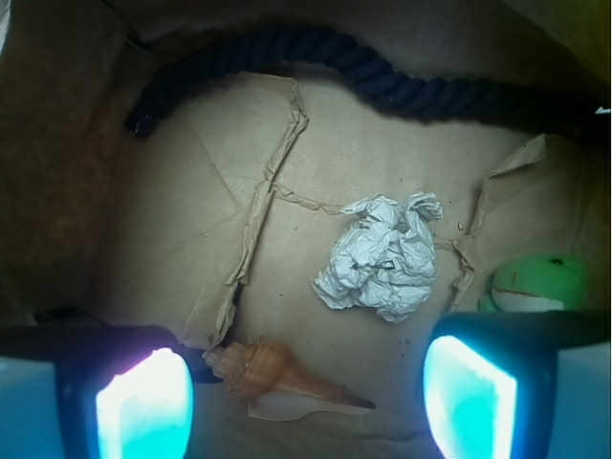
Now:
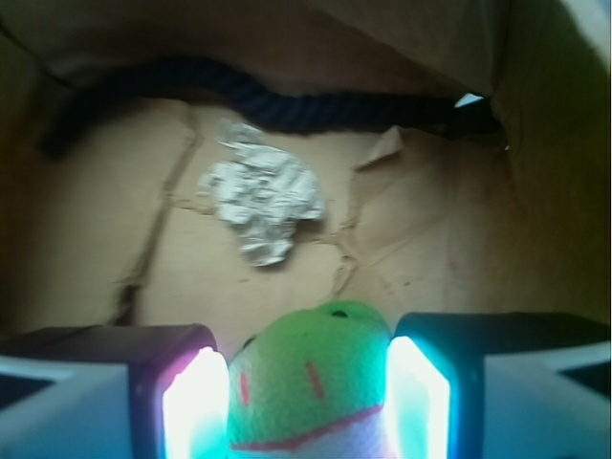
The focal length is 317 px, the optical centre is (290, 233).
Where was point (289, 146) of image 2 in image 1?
[407, 137]
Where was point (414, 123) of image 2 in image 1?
[552, 125]
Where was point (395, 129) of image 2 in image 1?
[542, 138]
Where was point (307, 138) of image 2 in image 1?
[428, 126]
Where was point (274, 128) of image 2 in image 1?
[395, 113]
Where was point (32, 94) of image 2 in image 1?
[116, 62]
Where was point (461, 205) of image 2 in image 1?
[589, 221]
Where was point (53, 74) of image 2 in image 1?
[137, 38]
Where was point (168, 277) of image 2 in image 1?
[275, 275]
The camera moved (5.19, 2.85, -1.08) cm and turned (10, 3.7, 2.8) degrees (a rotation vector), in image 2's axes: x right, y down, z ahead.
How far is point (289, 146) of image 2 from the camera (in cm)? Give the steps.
Same point in image 1: (407, 137)
Lens distortion: small
Without the rotation = (407, 137) rotated by (-10, -3.7, -2.8) degrees = (377, 192)
Parallax in x = 377 − 289 = 88 px
Pixels from centre = 377 − 290 = 87 px
Depth = (focal length × move right − pixels from centre × move ahead) ÷ parallax = (317 × 5.19 − 87 × (-1.08)) ÷ 88 = (1645.23 − (-93.96)) ÷ 88 = 1739.19 ÷ 88 = 19.8 cm
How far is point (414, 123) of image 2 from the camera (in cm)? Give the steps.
Same point in image 1: (552, 125)
Lens distortion: too large to triangulate
Estimated depth ≈ 17.8 cm
